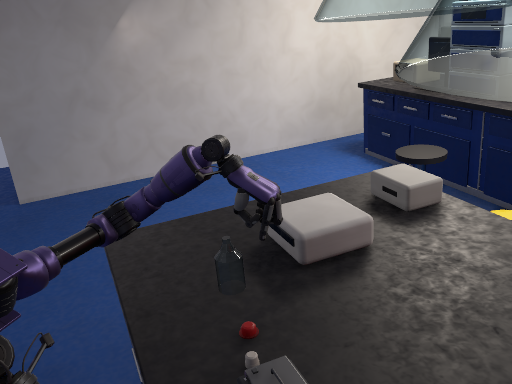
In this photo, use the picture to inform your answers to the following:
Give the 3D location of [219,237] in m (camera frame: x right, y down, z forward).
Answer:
(-0.177, 0.221, 2.348)

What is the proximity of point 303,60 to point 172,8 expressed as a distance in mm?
1893

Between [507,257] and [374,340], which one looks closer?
[374,340]

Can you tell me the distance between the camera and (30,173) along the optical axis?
5680 millimetres

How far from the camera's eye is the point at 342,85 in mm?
6967

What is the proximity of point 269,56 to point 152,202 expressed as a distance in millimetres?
5062

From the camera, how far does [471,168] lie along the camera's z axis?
4741 millimetres

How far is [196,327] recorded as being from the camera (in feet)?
5.564

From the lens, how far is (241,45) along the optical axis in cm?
621.0

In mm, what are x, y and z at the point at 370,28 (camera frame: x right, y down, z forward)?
(1625, -2320, 6868)

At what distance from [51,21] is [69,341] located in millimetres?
3693

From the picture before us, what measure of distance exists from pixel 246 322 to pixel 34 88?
4791mm

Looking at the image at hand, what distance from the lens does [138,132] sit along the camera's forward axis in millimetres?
6029

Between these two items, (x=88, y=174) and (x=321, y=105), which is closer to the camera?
(x=88, y=174)

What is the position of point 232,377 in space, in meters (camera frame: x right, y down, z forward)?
(-0.070, 0.556, 1.450)

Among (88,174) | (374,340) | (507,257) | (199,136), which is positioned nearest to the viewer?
(374,340)

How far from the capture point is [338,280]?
6.220 ft

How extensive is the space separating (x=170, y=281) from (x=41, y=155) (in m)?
4.327

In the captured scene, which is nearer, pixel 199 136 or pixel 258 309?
pixel 258 309

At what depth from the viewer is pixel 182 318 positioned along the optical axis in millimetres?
1753

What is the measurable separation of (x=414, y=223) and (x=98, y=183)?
461.5cm

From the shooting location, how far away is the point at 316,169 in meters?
5.955

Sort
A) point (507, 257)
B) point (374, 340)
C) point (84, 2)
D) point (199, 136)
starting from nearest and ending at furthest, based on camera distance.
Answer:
point (374, 340)
point (507, 257)
point (84, 2)
point (199, 136)
